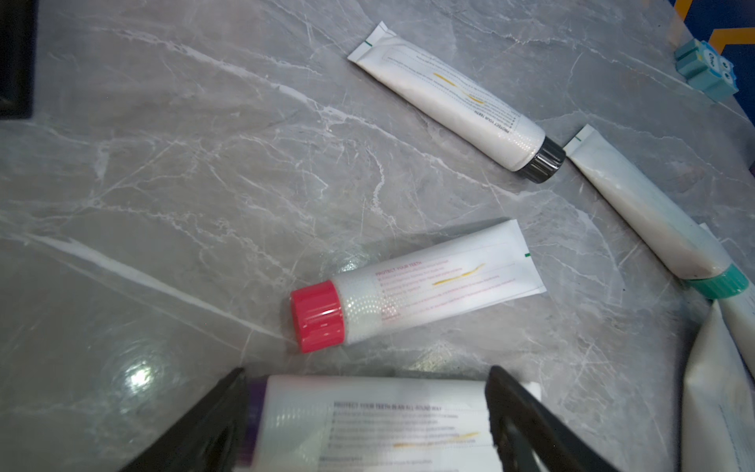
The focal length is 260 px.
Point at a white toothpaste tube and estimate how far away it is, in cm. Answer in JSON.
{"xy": [413, 72], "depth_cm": 18.6}
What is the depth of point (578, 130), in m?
0.244
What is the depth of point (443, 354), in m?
0.154
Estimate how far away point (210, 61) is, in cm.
16.1
